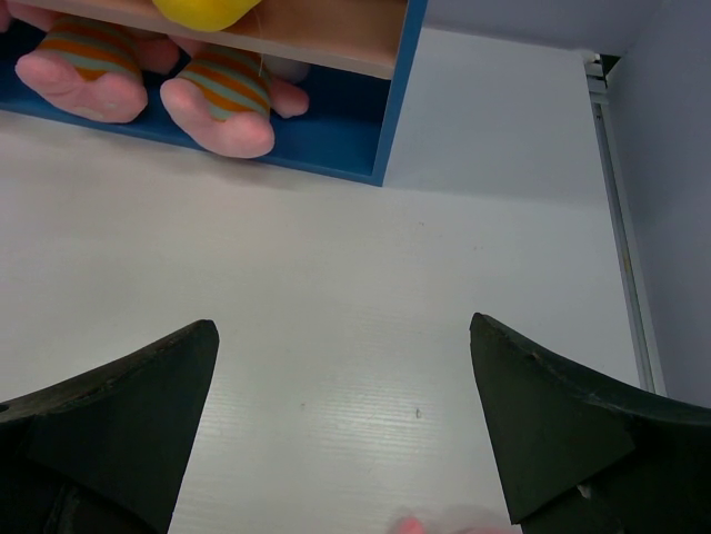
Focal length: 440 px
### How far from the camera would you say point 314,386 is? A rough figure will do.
35 centimetres

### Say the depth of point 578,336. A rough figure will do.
39 centimetres

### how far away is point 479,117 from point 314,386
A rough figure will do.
34 centimetres

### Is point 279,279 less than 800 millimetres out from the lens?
yes

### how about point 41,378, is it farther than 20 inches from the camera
no

